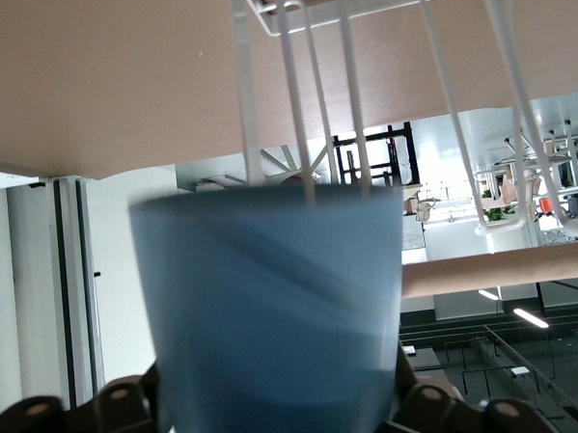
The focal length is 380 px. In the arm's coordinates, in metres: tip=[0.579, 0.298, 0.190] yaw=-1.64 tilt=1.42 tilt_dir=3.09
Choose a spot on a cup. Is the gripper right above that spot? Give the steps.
Cup: pixel (269, 308)
Going straight down, the gripper lands: above the picture
Error right in the picture ≈ 0.006 m
Error up in the picture ≈ 0.076 m, after correcting for the viewing angle (in raw pixels, the point is below the landing spot)
Picture right, in the arm's axes = (cos(yaw), sin(yaw)) = (cos(-1.64), sin(-1.64)) = (-0.069, -0.998)
Picture up, in the arm's axes = (-sin(yaw), cos(yaw)) = (0.998, -0.069)
Move = error right · picture right + error up · picture up = 0.006 · (-0.069, -0.998) + 0.076 · (0.998, -0.069) = (0.075, -0.011) m
New position = tip + move = (0.579, 0.298) + (0.075, -0.011) = (0.654, 0.287) m
Distance to move = √(0.075² + (-0.011)²) = 0.076 m
Lined up (within 0.02 m)? 0.076 ≥ 0.02, so no
